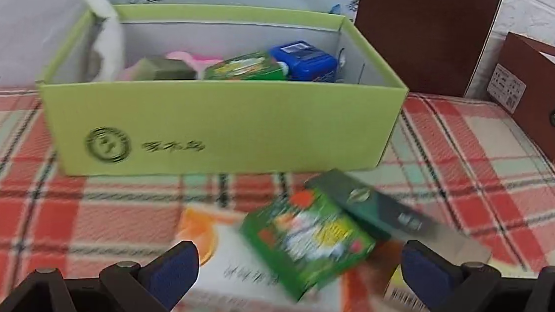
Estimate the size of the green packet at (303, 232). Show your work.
Physical size: about 6.3 cm
Edges: (278, 199), (338, 276)
Apparent size = sqrt((338 - 278)^2 + (276 - 199)^2) = 98 px
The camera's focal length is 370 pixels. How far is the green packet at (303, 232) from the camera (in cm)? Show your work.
Depth = focal length * physical size / apparent size = 370 * 6.3 / 98 = 23.8 cm
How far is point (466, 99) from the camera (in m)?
0.50
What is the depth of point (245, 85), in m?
0.24
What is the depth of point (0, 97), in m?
0.32
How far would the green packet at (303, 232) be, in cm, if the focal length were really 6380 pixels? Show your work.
Depth = focal length * physical size / apparent size = 6380 * 6.3 / 98 = 410.1 cm
